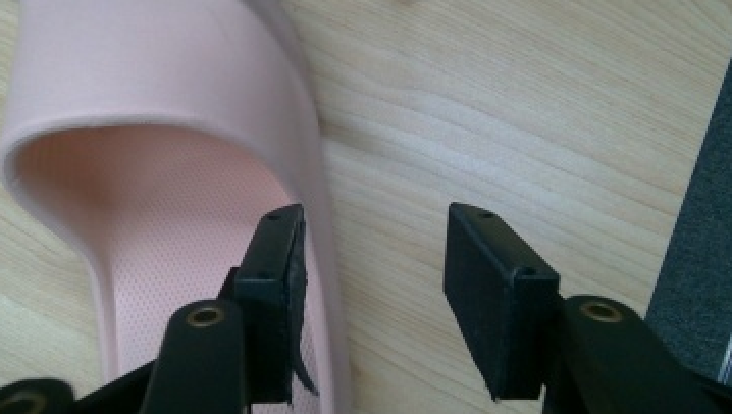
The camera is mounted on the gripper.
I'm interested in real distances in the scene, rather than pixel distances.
[INFO] est. distance point (457, 98) to point (569, 49): 6.2 cm
[INFO] point (433, 143) distance from viewpoint: 20.5 cm
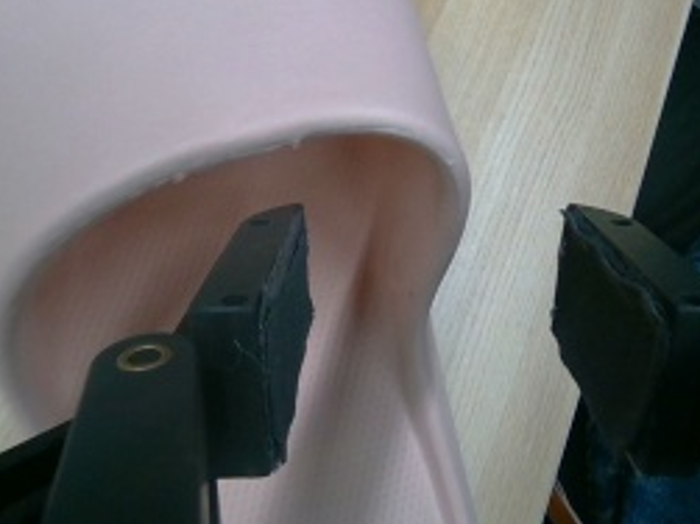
[INFO] est. distance point (213, 126) to point (112, 243): 5.9 cm
[INFO] point (185, 252) distance from viewpoint: 16.1 cm
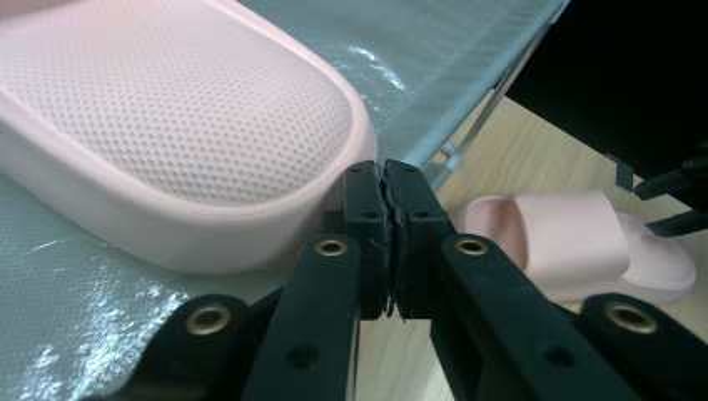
[INFO] est. distance point (593, 306) to point (413, 79): 13.2 cm
[INFO] point (538, 376) distance from viewpoint: 4.6 cm
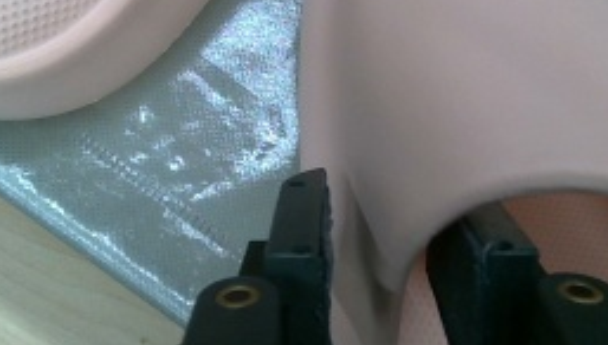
[INFO] est. distance point (69, 327) to point (171, 147): 21.9 cm
[INFO] point (69, 327) distance from viewpoint: 31.1 cm
